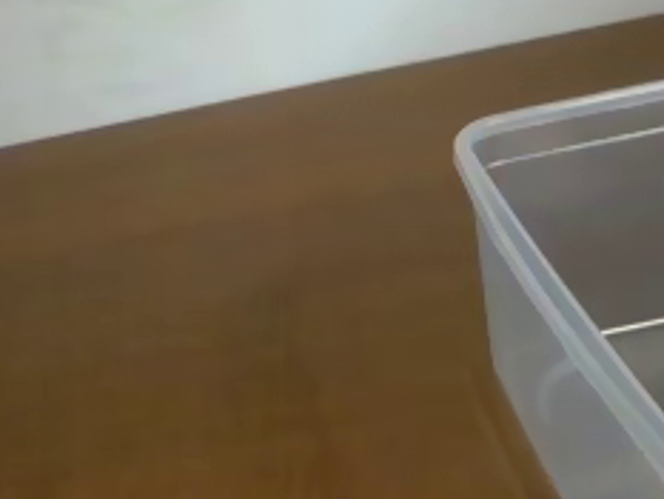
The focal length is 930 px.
The distance between the lens and the spot at (445, 283) is 42.4 cm.
The camera is separated from the spot at (645, 434) by 21.5 cm.
In camera coordinates, the spot at (571, 346) has a depth of 24.1 cm.
The spot at (559, 169) lies at roughly 33.8 cm from the camera.
Between the spot at (579, 175) and the spot at (297, 98), the one more in the foreground is the spot at (579, 175).
The distance from the camera to the spot at (369, 286) is 42.7 cm.
The distance of the spot at (571, 346) from the spot at (559, 169) is about 11.1 cm.
The spot at (369, 286) and the spot at (445, 283) sit about 3.4 cm from each other.
